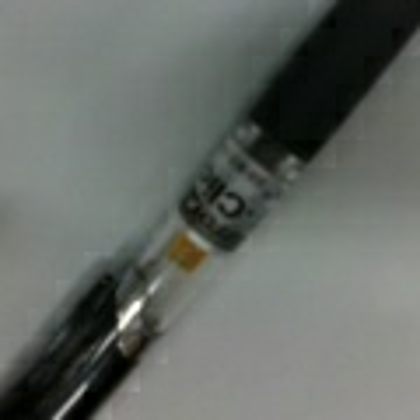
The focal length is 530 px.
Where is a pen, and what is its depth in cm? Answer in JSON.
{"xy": [92, 344], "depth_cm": 9.1}
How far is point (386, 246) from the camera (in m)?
0.093
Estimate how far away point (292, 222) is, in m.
0.092
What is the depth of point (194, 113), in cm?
8.5
